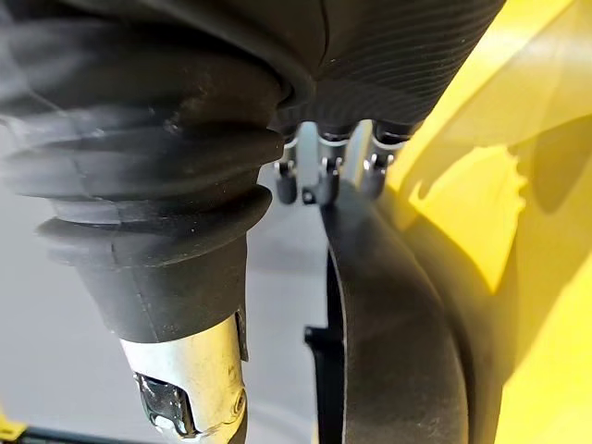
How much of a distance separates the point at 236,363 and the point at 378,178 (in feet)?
0.38

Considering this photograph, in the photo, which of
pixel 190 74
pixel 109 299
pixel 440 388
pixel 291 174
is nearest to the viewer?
pixel 190 74

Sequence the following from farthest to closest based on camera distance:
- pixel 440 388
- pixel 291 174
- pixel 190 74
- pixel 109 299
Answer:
pixel 291 174
pixel 440 388
pixel 109 299
pixel 190 74

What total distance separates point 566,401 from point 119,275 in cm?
21.6

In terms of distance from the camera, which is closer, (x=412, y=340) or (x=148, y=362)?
(x=148, y=362)

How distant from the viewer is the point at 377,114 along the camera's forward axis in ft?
0.29

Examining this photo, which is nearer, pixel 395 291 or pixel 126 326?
pixel 126 326

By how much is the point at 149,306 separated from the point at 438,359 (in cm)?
10.5

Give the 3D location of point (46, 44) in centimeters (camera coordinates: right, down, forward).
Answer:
(-3.1, -2.4, 3.5)

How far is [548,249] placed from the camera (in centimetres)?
16.3

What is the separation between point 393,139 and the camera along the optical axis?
0.12m

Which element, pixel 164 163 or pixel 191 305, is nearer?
pixel 164 163

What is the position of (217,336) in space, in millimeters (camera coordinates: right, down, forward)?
(-20, 29, 79)

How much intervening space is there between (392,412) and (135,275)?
0.10 meters

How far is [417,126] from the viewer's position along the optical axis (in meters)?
0.11

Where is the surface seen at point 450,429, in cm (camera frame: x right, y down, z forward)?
(5.8, 7.1, 10.1)

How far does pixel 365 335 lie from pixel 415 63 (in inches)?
3.48

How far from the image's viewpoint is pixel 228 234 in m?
0.06

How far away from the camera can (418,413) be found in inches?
3.95

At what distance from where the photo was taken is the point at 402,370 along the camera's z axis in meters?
0.10

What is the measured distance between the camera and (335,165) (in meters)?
0.15

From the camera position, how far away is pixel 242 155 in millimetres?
56

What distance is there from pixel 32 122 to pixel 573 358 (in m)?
0.23
